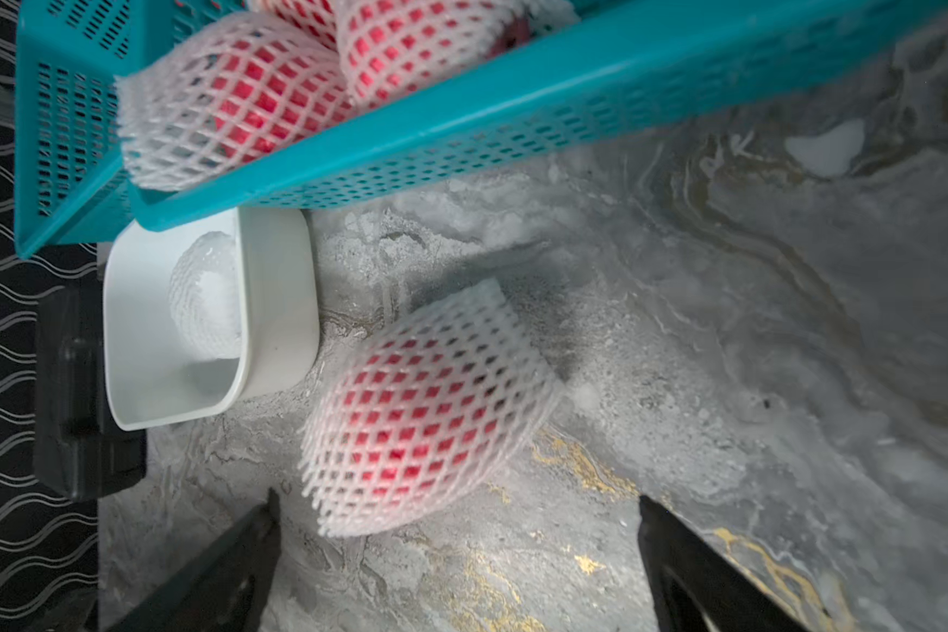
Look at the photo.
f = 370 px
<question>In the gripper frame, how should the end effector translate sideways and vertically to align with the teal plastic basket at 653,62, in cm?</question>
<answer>right by 3.5 centimeters, up by 9.7 centimeters</answer>
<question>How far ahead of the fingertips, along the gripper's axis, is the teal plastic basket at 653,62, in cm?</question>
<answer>1.9 centimeters</answer>
